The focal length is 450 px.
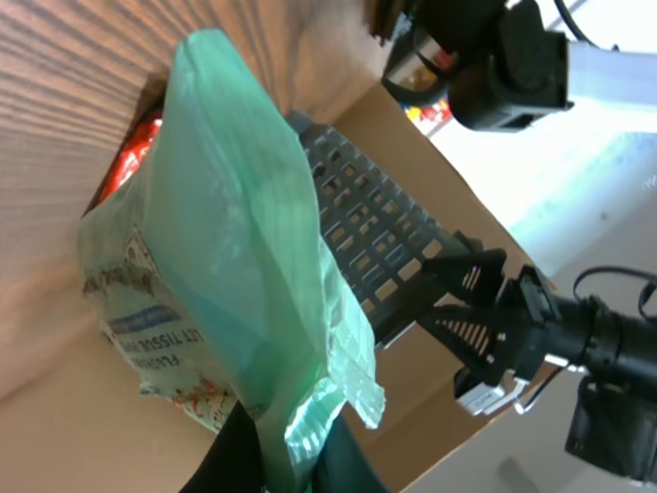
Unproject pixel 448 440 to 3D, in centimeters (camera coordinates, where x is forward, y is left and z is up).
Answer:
(102.8, -26.8, -43.8)

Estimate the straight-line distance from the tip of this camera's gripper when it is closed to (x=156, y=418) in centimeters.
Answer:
91.4

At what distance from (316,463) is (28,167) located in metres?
0.20

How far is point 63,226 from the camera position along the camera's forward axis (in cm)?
28.8

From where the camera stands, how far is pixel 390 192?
21.34 inches

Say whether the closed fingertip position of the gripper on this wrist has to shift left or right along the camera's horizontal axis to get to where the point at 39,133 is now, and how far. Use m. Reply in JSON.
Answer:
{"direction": "left", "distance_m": 0.119}

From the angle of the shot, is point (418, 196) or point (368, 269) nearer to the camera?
point (368, 269)

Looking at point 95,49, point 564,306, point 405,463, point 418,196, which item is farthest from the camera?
point 405,463

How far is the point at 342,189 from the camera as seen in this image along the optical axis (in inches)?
21.20

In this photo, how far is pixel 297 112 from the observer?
1.783 ft

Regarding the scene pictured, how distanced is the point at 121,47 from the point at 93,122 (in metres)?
0.05

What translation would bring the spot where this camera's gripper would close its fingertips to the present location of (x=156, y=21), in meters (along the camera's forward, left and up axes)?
(0.091, 0.066, 0.132)

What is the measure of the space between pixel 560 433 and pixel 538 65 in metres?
2.69

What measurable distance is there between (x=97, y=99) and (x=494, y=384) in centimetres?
33.5

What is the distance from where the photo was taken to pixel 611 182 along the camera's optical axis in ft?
8.22

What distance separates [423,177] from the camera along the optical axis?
3.122 ft

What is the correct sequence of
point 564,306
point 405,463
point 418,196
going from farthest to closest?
point 405,463, point 418,196, point 564,306

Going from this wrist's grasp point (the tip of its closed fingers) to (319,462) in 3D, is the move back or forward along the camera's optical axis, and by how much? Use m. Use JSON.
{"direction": "back", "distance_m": 0.029}

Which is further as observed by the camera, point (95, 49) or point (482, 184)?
point (482, 184)

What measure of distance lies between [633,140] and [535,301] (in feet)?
8.52

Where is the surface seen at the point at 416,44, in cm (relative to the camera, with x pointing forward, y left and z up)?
(39.4, -7.6, 17.6)

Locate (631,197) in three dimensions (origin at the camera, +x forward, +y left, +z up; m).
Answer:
(2.527, -1.626, 0.262)

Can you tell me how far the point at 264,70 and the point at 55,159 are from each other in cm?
17.9

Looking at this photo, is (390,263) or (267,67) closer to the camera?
(267,67)

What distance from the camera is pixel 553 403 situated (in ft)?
8.15

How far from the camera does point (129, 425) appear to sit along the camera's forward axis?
2.651 ft

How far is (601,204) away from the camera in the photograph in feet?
8.31
